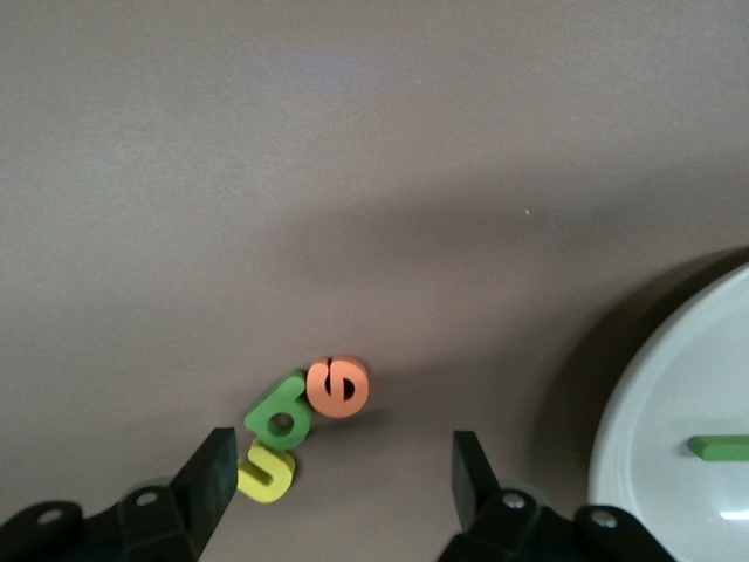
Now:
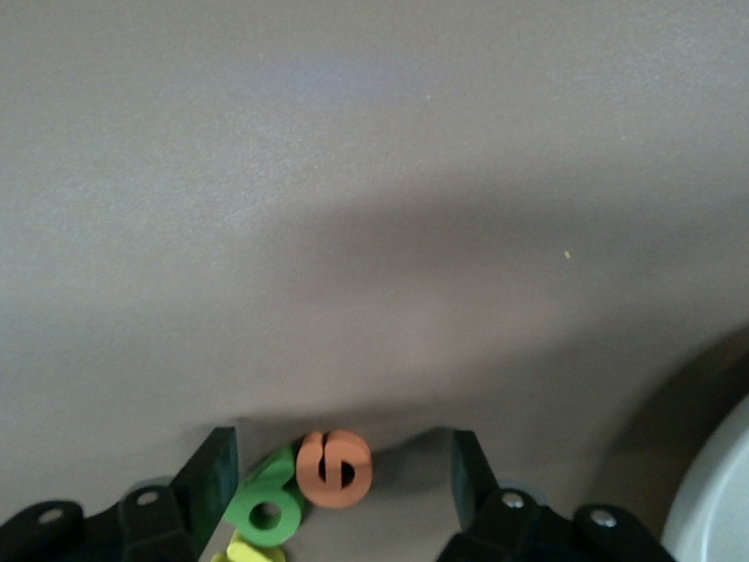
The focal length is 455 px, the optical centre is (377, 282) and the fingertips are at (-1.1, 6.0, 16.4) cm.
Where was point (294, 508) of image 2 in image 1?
[304, 418]
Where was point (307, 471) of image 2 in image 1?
[315, 386]
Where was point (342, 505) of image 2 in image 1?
[344, 414]
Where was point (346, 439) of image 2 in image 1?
[347, 361]
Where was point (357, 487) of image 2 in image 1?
[357, 399]
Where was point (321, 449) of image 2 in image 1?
[327, 368]
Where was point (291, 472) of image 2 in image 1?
[302, 388]
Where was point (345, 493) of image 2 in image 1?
[347, 404]
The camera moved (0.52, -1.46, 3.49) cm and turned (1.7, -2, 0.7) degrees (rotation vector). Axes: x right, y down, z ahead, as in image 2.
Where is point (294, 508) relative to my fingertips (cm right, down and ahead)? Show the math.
In image 1: (304, 418)
Lens distortion: small
With the camera's turn undone = (304, 418) rotated by (-1.7, 2, -0.7) degrees = (321, 433)
Parallax in y = 433 - 508 = -75 px
Pixels from centre = 433 - 282 = 151 px
Depth = (focal length · move down - pixels from centre · move ahead) / parallax = (455 · (-1.46) - 151 · 3.49) / (-75) = (-664.3 - 526.99) / (-75) = -1191.29 / (-75) = 15.9 cm
Right of the camera = (x - centre x) · depth / focal length = (294 - 377) · 15.9 / 455 = -2.9 cm
Down from the camera = (y - centre y) · depth / focal length = (508 - 282) · 15.9 / 455 = 7.9 cm
Offset = (right, down, depth) - fingertips = (-2.9, 7.9, 15.9) - (-1.1, 6.0, 16.4) = (-1.8, 1.9, -0.5) cm
If I closed now, would that point be between the fingertips? no
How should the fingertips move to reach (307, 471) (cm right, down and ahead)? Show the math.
In image 1: (315, 386)
Lens distortion: small
With the camera's turn undone = (315, 386) rotated by (-1.7, 2, -0.7) degrees = (332, 401)
Parallax in y = 401 - 471 = -70 px
Pixels from centre = 401 - 282 = 119 px
Depth = (focal length · move down - pixels from centre · move ahead) / parallax = (455 · (-1.46) - 119 · 3.49) / (-70) = (-664.3 - 415.31) / (-70) = -1079.61 / (-70) = 15.4 cm
Right of the camera = (x - centre x) · depth / focal length = (307 - 377) · 15.4 / 455 = -2.4 cm
Down from the camera = (y - centre y) · depth / focal length = (471 - 282) · 15.4 / 455 = 6.4 cm
Offset = (right, down, depth) - fingertips = (-2.4, 6.4, 15.4) - (-1.1, 6.0, 16.4) = (-1.3, 0.4, -1.0) cm
If I closed now, would that point be between the fingertips? yes
